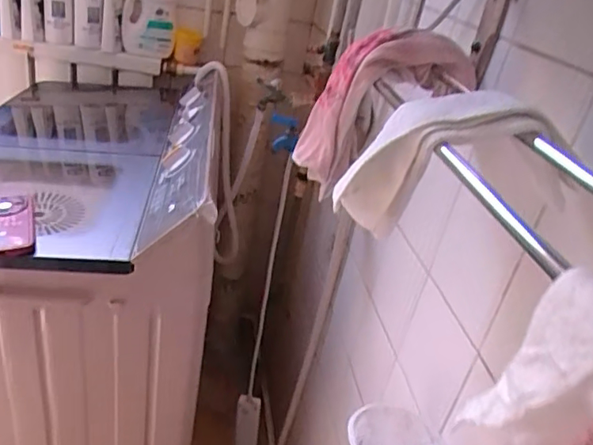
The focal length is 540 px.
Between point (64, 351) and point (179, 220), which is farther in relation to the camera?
point (64, 351)

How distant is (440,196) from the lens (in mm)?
701

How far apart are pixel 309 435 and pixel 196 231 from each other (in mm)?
832

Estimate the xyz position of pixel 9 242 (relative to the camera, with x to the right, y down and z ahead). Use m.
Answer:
(-0.404, 0.029, 0.735)

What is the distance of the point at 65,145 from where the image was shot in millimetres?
1128

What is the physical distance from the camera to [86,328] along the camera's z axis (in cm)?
81.5

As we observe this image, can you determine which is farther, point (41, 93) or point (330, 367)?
point (41, 93)

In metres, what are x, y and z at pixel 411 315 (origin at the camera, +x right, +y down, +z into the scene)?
(0.170, 0.138, 0.807)

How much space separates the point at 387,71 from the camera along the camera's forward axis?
0.575 metres

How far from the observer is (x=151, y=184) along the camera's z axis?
0.958 meters

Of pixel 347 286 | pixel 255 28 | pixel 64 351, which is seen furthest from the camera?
pixel 255 28

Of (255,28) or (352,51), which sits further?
(255,28)

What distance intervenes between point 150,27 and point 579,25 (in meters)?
1.343

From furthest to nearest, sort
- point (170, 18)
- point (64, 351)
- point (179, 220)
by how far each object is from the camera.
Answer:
1. point (170, 18)
2. point (64, 351)
3. point (179, 220)

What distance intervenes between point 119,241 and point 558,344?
656mm

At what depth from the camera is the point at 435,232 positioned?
730 mm

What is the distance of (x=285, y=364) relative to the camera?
1882mm

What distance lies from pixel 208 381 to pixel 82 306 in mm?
1284

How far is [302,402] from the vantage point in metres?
1.368

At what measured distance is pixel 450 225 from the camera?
28.19 inches

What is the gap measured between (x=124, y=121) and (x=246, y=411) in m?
0.963

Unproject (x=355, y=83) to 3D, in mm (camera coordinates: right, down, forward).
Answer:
(62, -146, 567)

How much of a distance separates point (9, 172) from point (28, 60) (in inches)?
31.30
